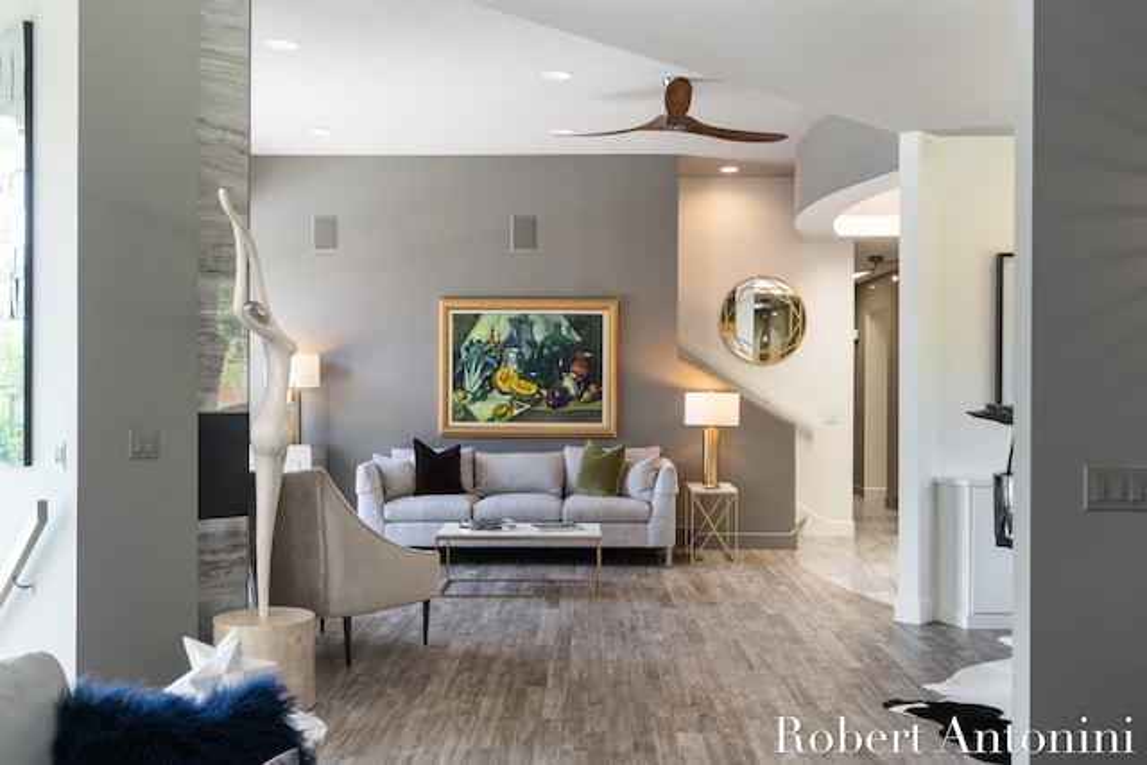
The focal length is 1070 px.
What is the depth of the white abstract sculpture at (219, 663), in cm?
219.1
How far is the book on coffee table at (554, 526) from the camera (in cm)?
687.1
